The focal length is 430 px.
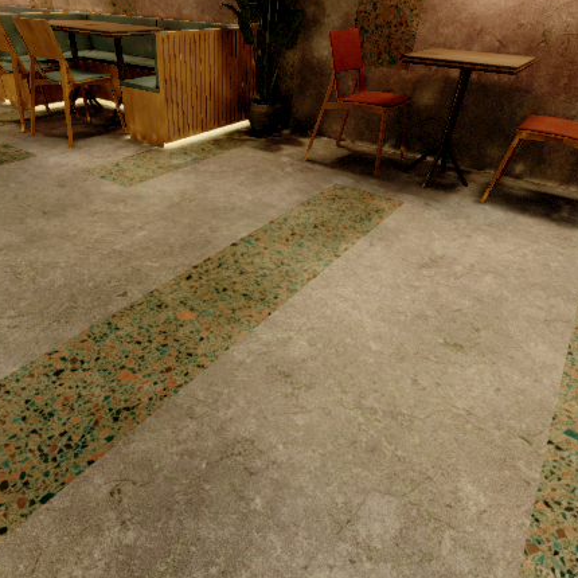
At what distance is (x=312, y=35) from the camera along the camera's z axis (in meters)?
3.75

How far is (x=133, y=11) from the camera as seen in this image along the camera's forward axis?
4569 millimetres

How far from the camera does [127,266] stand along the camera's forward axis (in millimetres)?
1963

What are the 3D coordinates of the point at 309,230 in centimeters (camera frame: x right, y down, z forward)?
(10, -32, 244)

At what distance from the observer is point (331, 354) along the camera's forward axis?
5.25 ft

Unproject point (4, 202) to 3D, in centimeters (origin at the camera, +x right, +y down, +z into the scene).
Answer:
(-171, -52, 243)

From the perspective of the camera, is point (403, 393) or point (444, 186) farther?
point (444, 186)

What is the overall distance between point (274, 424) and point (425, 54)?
8.49 feet

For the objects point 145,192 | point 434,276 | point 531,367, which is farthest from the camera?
point 145,192

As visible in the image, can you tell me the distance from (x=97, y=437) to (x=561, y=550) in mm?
1233

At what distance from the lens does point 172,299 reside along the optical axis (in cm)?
179

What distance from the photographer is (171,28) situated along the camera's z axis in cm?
431

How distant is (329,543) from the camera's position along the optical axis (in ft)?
3.36

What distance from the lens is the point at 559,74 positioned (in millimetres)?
3072

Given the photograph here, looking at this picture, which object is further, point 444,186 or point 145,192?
point 444,186

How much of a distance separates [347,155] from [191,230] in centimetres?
183

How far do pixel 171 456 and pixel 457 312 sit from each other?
132 centimetres

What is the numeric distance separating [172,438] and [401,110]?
3.29m

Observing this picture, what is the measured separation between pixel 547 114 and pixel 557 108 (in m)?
0.06

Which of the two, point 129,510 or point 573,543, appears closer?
point 129,510

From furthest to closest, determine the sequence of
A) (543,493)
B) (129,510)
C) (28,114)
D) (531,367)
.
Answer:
1. (28,114)
2. (531,367)
3. (543,493)
4. (129,510)

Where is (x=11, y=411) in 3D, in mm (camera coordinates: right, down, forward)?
(-858, 380, 1219)

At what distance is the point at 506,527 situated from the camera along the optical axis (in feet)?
3.68
